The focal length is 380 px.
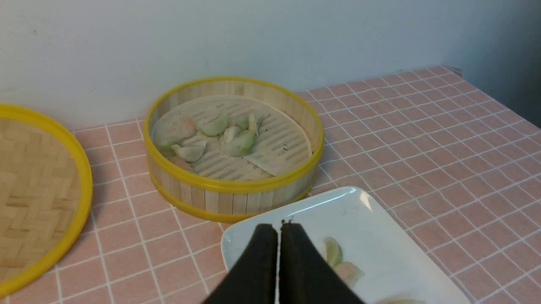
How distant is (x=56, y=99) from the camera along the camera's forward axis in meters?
0.57

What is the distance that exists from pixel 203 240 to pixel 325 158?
24.8 cm

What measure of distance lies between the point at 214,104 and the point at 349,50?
1.033 feet

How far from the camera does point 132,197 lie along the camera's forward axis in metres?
0.52

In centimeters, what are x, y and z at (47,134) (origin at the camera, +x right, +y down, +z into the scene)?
(-30.1, -3.0, 51.5)

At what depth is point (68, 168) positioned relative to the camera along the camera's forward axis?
499 millimetres

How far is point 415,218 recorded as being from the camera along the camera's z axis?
1.801 feet

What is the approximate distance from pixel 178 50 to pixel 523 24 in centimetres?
89.9

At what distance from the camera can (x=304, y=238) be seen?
104 mm

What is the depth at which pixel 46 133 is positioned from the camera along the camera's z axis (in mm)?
515

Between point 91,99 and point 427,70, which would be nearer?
point 91,99

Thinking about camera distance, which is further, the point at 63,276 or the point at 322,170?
the point at 322,170

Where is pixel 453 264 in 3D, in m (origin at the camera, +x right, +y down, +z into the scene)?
(0.235, 0.139, 0.496)

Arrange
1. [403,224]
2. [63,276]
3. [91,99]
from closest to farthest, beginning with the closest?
1. [63,276]
2. [403,224]
3. [91,99]

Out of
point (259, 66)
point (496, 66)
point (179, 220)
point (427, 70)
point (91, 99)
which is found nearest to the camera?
point (179, 220)

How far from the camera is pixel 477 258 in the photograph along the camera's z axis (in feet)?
1.66

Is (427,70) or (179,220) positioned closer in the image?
(179,220)

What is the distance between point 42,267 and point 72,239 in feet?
0.14

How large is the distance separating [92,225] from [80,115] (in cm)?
20.7

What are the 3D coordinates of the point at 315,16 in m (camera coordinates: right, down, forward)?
(0.077, -0.248, 0.675)

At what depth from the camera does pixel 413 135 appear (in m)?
0.70

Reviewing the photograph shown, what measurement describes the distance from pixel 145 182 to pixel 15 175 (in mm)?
158

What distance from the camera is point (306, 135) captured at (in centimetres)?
60.1
